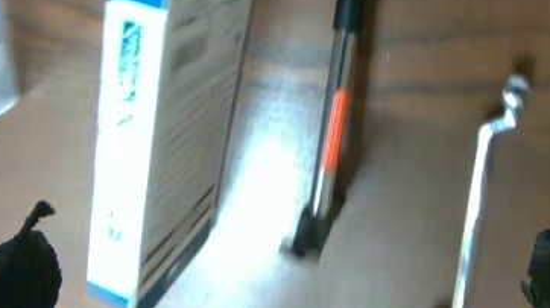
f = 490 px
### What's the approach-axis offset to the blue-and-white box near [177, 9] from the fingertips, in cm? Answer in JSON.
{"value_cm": 8.2}

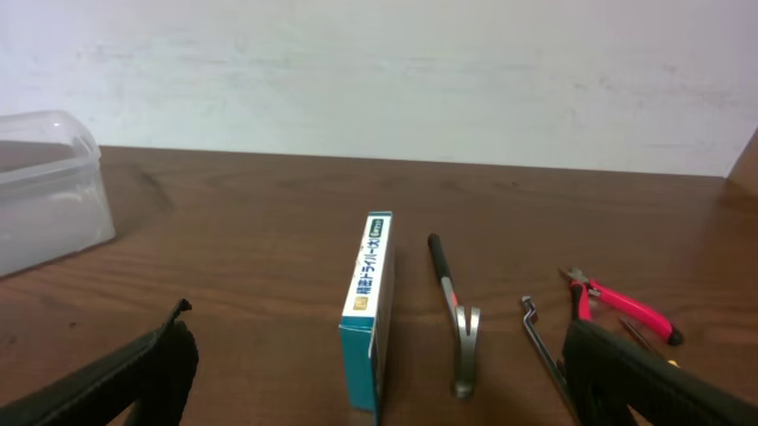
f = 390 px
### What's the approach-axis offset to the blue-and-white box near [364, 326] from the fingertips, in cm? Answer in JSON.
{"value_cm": 10.1}

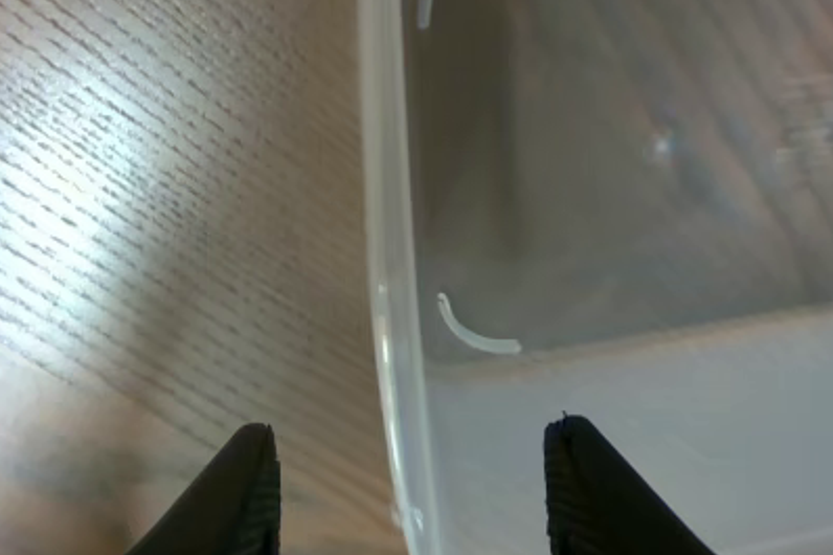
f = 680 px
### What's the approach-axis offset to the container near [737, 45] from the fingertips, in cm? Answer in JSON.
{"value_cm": 14.4}

